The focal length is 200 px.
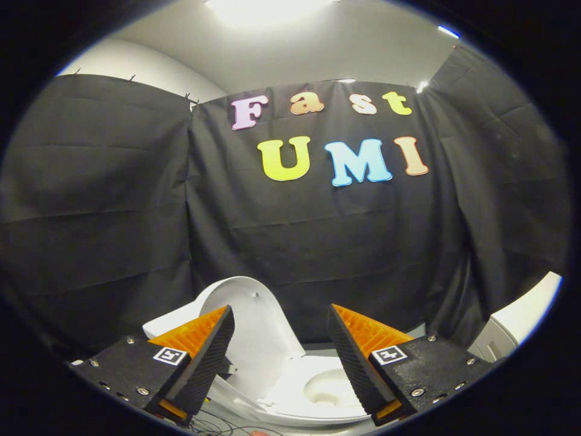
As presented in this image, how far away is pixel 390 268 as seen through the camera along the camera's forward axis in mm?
921

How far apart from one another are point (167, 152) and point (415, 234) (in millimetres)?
1598

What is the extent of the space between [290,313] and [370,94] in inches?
69.24

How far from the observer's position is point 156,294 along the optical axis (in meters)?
0.761

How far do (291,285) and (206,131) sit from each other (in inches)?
50.51

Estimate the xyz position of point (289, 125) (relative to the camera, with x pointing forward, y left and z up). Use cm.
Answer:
(113.9, 0.2, 67.6)

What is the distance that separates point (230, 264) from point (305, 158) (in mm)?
808

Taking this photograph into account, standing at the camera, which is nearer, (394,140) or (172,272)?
(172,272)

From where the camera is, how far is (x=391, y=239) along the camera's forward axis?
0.939 m

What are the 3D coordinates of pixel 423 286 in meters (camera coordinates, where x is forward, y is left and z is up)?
(0.882, -0.764, -0.438)

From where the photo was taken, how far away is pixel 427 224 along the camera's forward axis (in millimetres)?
918

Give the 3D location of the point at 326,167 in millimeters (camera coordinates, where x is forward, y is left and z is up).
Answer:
(1049, -198, 320)

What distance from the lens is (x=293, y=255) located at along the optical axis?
1.004 metres

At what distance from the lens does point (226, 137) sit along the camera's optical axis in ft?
3.824

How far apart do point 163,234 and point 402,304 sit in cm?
140.3

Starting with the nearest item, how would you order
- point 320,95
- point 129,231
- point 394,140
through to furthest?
point 129,231 → point 394,140 → point 320,95

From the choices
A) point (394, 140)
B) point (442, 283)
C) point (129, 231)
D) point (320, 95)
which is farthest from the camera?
point (320, 95)

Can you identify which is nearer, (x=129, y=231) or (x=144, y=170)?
(x=129, y=231)

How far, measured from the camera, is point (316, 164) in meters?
1.061

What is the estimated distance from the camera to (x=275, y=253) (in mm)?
1019

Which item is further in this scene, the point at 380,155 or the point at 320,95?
the point at 320,95

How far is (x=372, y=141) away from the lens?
3.384 ft
